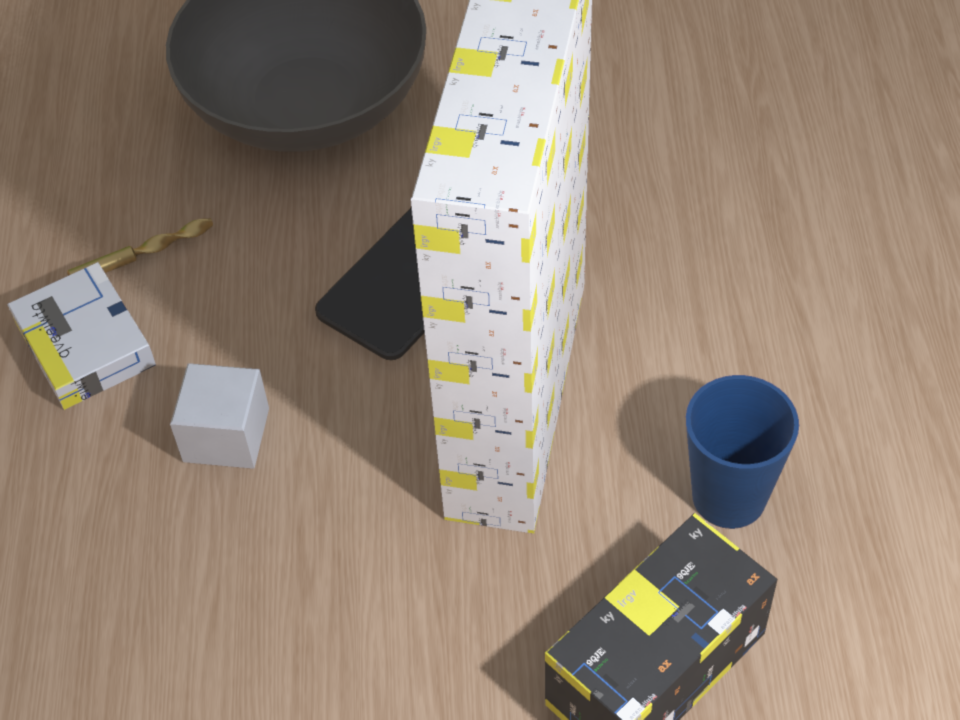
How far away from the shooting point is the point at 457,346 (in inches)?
35.28

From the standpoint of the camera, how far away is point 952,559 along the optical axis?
102.7cm

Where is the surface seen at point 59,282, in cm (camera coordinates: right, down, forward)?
(-29.9, -5.5, 115.3)

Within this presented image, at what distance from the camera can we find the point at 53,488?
3.550 feet

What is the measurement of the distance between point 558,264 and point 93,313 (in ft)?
1.182

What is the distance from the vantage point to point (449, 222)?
2.661ft

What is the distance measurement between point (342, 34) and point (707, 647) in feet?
2.060

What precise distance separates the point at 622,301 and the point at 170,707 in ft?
1.381

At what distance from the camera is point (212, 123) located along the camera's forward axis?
3.941 feet

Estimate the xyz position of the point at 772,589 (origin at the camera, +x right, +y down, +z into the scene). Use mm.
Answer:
(171, 134, 948)

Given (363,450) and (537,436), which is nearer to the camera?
(537,436)

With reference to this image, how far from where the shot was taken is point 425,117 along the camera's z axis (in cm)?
127.1

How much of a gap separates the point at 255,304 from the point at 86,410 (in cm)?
14.2

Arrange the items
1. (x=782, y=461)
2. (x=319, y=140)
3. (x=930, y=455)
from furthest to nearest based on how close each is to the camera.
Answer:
(x=319, y=140) → (x=930, y=455) → (x=782, y=461)

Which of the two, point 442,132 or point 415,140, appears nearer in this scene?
point 442,132

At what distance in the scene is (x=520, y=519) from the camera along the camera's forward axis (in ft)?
3.401

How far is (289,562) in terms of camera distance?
3.421ft

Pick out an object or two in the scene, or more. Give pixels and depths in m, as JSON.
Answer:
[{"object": "cup", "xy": [738, 436], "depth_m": 1.045}]
